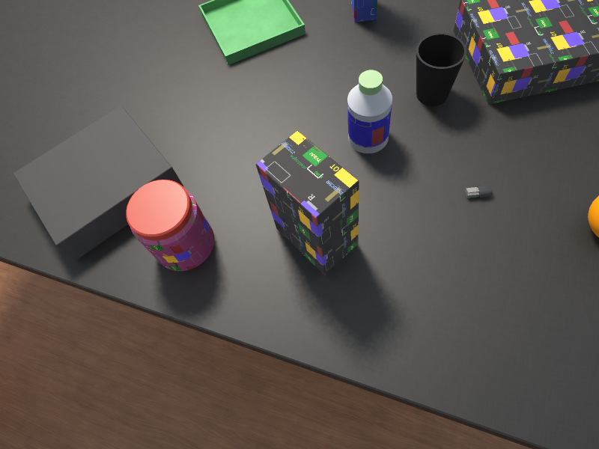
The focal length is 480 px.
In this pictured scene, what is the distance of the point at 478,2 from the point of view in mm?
727

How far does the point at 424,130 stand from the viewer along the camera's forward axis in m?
0.708

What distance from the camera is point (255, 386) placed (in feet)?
4.403

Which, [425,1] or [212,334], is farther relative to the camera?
[425,1]

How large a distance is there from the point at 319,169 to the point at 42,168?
42.5cm

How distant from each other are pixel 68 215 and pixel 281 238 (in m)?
0.286

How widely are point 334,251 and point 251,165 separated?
207 mm

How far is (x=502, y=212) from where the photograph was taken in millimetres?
637

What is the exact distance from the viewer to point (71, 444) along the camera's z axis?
1.322m

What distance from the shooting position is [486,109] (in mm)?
714

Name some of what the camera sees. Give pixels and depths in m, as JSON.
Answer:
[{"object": "box", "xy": [311, 200], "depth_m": 0.490}, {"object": "tray", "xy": [250, 25], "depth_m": 0.842}, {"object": "cup", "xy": [437, 78], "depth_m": 0.664}]

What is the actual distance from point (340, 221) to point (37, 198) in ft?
1.393

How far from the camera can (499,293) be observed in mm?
589

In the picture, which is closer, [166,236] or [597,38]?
[166,236]

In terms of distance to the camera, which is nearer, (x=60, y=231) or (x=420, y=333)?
(x=420, y=333)

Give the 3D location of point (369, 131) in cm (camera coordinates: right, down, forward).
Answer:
(9.5, -12.6, 65.4)

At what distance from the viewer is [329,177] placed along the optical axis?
0.501m

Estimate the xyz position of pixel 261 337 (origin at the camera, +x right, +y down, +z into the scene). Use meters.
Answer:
(-0.047, 0.139, 0.595)
